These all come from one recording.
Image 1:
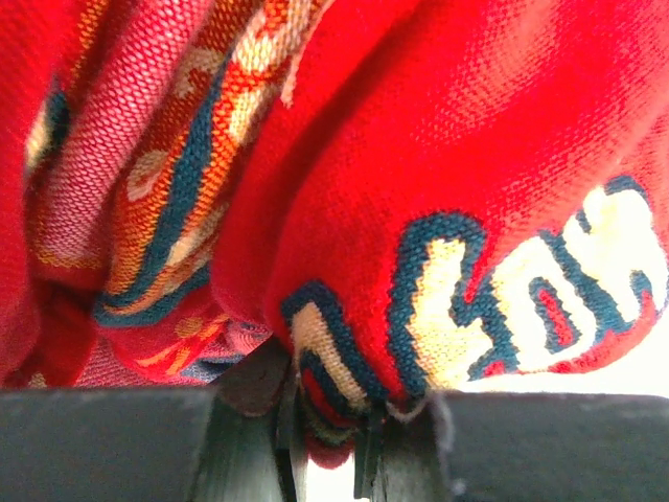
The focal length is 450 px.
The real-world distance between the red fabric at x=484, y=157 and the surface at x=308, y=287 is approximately 38 mm.
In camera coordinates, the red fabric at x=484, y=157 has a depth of 73 mm.
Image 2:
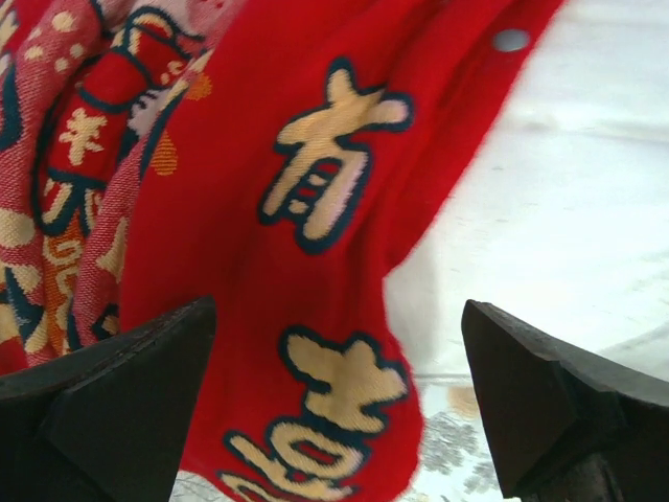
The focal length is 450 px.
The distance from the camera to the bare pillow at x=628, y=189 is 173 mm.
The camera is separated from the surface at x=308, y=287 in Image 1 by 83 mm.
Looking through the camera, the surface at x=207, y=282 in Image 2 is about 160 mm away.
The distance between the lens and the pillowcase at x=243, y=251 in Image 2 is 163 mm.
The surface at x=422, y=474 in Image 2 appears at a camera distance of 351 mm.
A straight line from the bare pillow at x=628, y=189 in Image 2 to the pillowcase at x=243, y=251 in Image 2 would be 151 mm long.
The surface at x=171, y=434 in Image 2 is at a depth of 117 mm.
